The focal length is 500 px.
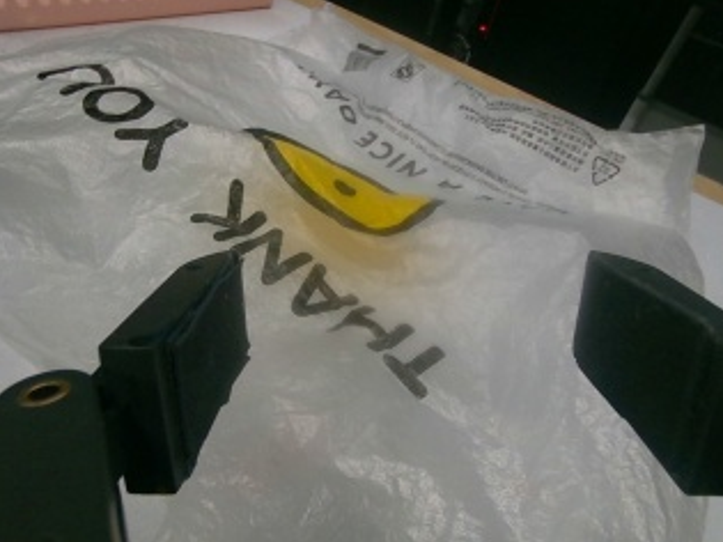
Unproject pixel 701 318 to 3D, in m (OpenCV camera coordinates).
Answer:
(0.050, 0.007, 0.072)

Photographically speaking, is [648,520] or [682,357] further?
[648,520]

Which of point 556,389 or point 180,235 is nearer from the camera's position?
point 556,389

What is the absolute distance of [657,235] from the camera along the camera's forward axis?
0.956 feet

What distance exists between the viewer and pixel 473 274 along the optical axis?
0.26 metres

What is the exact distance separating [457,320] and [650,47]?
5.142 ft

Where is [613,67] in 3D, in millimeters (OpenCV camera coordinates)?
(786, -633, 1524)

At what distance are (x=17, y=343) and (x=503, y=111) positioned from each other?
284 millimetres

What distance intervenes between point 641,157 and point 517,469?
214 mm

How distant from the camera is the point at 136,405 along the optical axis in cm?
6.7

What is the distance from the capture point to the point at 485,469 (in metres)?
0.18

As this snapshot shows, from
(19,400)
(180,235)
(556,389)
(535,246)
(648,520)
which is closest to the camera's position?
(19,400)

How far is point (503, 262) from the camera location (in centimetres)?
27.0

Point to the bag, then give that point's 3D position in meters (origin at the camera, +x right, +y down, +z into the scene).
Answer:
[345,313], at (-0.007, 0.019, 0.225)

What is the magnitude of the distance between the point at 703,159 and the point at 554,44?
0.62 m

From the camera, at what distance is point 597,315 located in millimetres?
93

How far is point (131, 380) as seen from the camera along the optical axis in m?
0.07

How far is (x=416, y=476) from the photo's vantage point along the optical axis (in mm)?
174
